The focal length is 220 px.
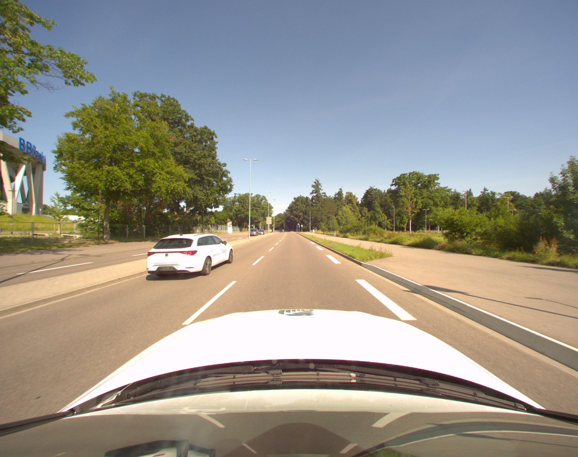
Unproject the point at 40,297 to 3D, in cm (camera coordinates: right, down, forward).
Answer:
(-573, 157, 490)

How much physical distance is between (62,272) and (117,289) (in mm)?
5707

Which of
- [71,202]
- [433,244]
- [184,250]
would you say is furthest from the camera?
[71,202]

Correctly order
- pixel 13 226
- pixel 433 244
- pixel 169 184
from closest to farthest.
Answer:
pixel 433 244, pixel 169 184, pixel 13 226

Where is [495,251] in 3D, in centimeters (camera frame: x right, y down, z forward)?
(1012, 119, 1080)

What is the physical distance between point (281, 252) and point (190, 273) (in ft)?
26.2

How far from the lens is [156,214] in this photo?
36.1 metres

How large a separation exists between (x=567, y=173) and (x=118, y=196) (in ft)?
103

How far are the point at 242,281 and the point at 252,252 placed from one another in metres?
8.39

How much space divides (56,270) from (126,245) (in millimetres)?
14039

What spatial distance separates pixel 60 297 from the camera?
5.15m

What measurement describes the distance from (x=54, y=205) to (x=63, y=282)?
4064 cm

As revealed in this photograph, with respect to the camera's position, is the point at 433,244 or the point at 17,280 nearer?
the point at 17,280

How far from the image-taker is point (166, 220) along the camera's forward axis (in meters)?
39.8

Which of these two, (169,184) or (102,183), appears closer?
(102,183)

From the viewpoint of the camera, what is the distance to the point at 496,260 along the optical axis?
9.64 meters

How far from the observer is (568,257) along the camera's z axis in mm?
8087

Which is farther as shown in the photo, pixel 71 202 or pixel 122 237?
pixel 71 202

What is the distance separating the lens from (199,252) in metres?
6.96

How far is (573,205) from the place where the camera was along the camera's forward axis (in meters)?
9.16

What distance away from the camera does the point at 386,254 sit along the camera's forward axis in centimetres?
1004

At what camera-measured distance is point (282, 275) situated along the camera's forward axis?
711 centimetres

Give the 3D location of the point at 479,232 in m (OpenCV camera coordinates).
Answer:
(11.82, 0.34, 13.74)
